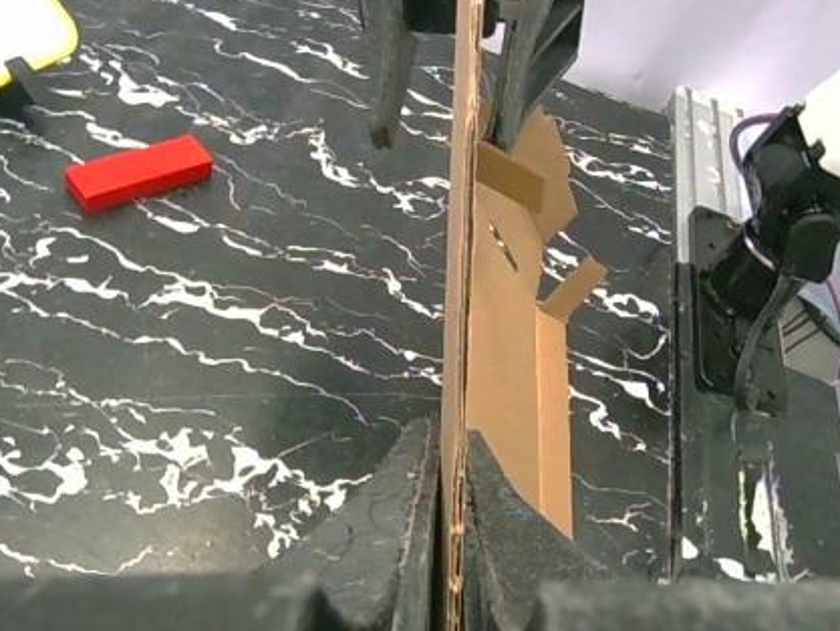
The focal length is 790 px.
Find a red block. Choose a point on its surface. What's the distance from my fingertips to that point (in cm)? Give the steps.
Where the fingertips would meet: pixel (447, 448), depth: about 14.9 cm
Red block: pixel (105, 182), depth: about 47.7 cm
Ahead = object depth - fingertip depth = 47.7 - 14.9 = 32.8 cm
Right of the fingertips: about -21.1 cm
Down from the fingertips: about -11.9 cm
Distance = sqrt(ahead^2 + right^2 + down^2) = sqrt(32.8^2 + (-21.1)^2 + (-11.9)^2) = 40.8 cm
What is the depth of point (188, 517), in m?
0.380
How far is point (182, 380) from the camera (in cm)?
42.6
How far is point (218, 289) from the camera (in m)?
0.471
